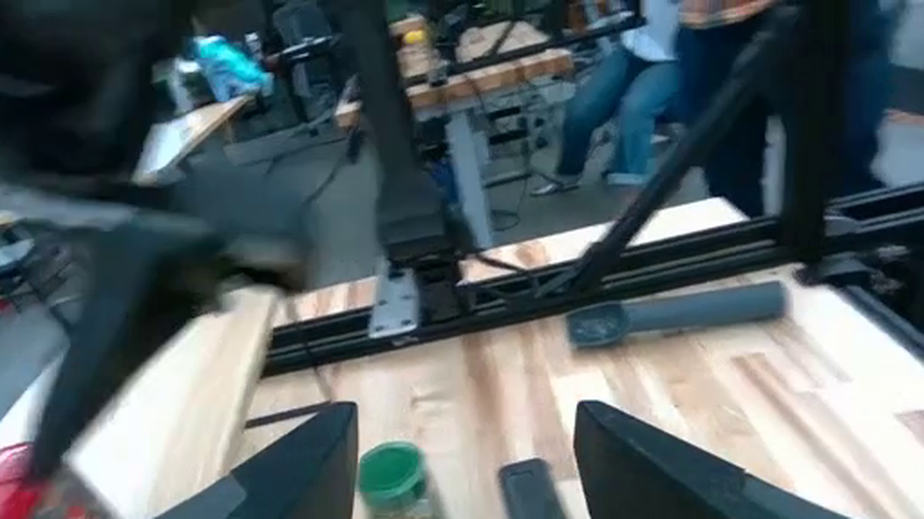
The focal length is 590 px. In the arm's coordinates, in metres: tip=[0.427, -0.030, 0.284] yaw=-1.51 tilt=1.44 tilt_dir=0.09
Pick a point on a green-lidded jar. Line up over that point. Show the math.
Green-lidded jar: at (395, 485)
Spot straight below the gripper: below the image
Error right in the image ~ -0.068 m
Error up in the image ~ 0.169 m
Image right, in the arm's axes = (cos(yaw), sin(yaw)) = (cos(-1.51), sin(-1.51)) = (0.061, -0.998)
Image up, in the arm's axes = (-sin(yaw), cos(yaw)) = (0.998, 0.061)
Move = error right * image right + error up * image up = -0.068 * (0.061, -0.998) + 0.169 * (0.998, 0.061) = (0.165, 0.078) m
Goal = tip + move = (0.427, -0.030) + (0.165, 0.078) = (0.592, 0.048) m
Distance to move = sqrt(0.165**2 + 0.078**2) = 0.183 m
Lined up already (within 0.02 m)? 0.183 >= 0.02, so no
